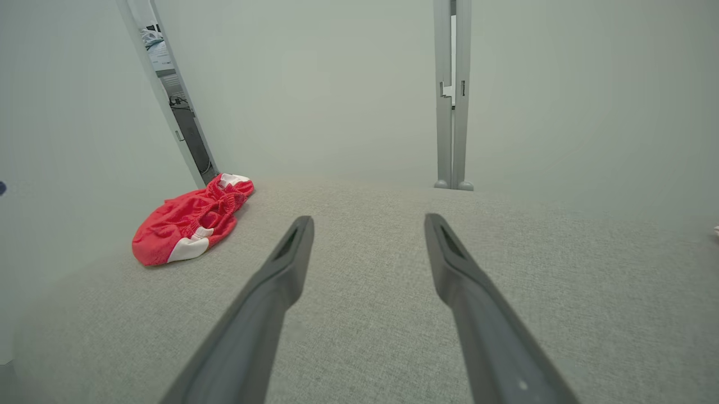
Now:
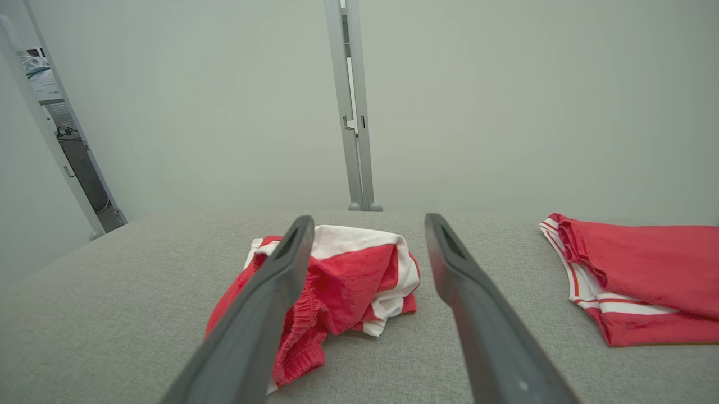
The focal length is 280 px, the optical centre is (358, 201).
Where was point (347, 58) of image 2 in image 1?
[452, 16]
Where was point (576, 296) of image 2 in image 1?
out of view
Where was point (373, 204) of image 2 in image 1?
[463, 183]
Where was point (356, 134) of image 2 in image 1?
[452, 106]
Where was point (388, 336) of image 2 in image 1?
hidden
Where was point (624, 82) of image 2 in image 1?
out of view
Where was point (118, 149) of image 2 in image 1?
[219, 116]
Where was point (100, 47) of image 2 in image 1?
[204, 18]
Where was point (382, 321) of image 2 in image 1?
hidden
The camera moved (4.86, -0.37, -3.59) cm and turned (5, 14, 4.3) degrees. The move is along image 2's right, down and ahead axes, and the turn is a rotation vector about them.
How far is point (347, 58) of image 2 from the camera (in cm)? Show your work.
Match in image 1: (452, 16)
Lens distortion: small
With the camera's turn undone = (452, 16) rotated by (-5, -14, -4.3) degrees = (366, 53)
Shift in x = 366 − 347 = 19 px
Pixels from centre = 366 − 358 = 8 px
Depth = (focal length × move right − pixels from centre × move ahead) ÷ shift = (280 × 4.86 − 8 × (-3.59)) ÷ 19 = (1360.8 − (-28.72)) ÷ 19 = 1389.52 ÷ 19 = 73.1 cm
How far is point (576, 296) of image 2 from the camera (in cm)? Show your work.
Match in image 1: out of view, so can't triangulate
Depth ≈ 27.1 cm
